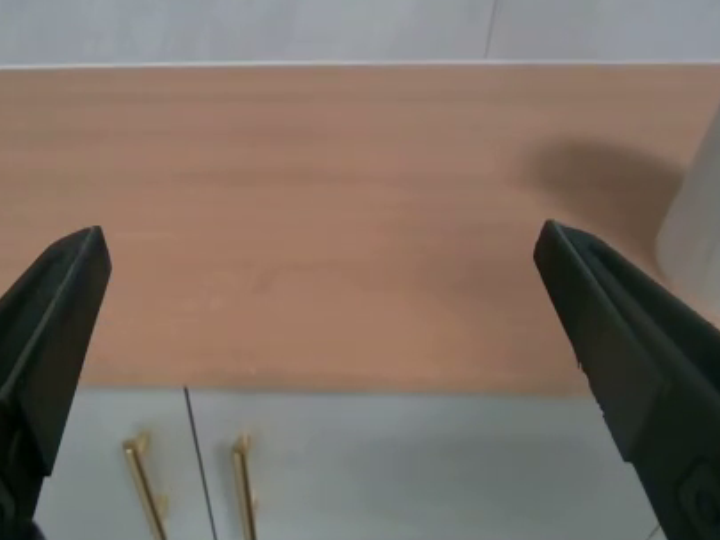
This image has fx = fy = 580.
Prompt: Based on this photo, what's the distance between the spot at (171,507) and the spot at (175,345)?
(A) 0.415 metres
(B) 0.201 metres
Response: B

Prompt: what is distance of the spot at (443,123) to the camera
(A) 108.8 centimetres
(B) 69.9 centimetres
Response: B

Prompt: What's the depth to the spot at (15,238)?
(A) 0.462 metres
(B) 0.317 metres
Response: A

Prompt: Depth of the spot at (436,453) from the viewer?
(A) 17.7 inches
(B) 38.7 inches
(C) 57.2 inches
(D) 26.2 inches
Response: A

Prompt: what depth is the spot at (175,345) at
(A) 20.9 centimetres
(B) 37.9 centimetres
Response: B

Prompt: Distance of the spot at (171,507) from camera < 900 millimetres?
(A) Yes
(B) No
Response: A

